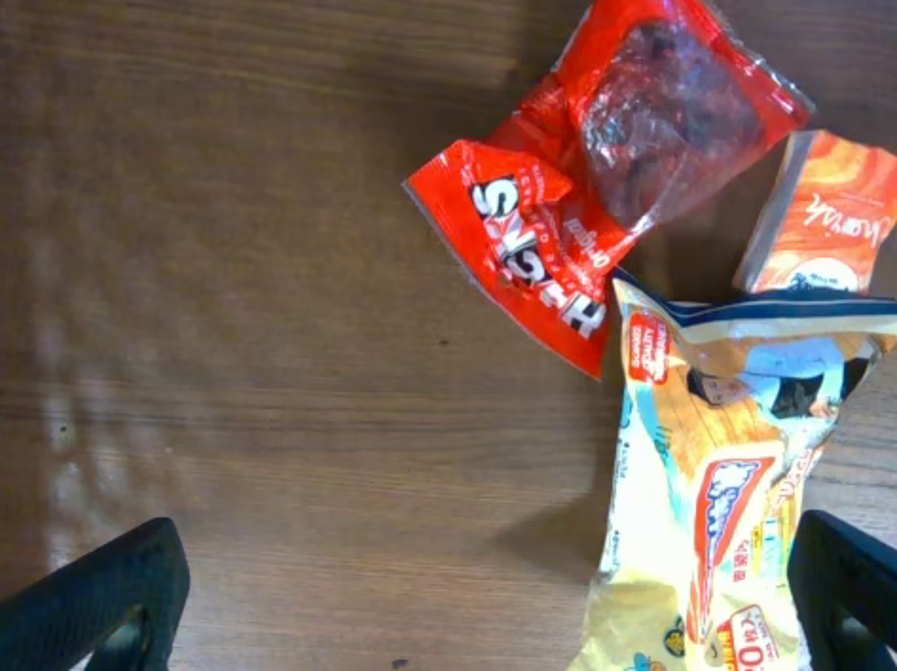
Would the gripper, opening to 4 cm, be too small for the orange packet at pixel (x=846, y=184)? Write 1 for yes and 0 for no.
Answer:
1
In this wrist-camera shot, is the orange packet at pixel (x=846, y=184) to the right or the left of the red snack packet at pixel (x=662, y=108)?
Answer:
right
Hey, how would you shift the orange packet at pixel (x=846, y=184) so it ends up where the yellow snack bag at pixel (x=746, y=368) is? Use the camera's left/right, up/down and forward/back. [cm] Count right and down and forward as positive.
Answer:
(-4.6, +7.6, -0.8)
Which vertical direction in the image is the yellow snack bag at pixel (x=746, y=368) from the red snack packet at pixel (x=662, y=108)? Answer up or down.
Answer:
down
